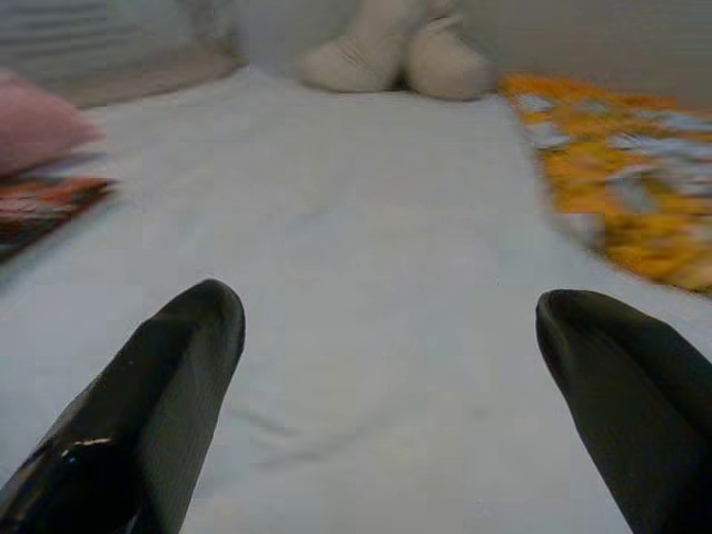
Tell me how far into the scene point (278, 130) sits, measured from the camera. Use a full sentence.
Point (278, 130) has a depth from the camera of 78.0 centimeters.
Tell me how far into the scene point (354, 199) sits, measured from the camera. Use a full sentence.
Point (354, 199) has a depth from the camera of 52.7 centimeters.
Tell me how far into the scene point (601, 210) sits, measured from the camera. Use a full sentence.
Point (601, 210) has a depth from the camera of 48.0 centimeters.
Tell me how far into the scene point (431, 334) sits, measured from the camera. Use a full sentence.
Point (431, 334) has a depth from the camera of 32.7 centimeters.
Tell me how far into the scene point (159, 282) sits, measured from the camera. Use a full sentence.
Point (159, 282) has a depth from the camera of 36.6 centimeters.
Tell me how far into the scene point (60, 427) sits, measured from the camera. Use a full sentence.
Point (60, 427) has a depth from the camera of 5.9 centimeters.
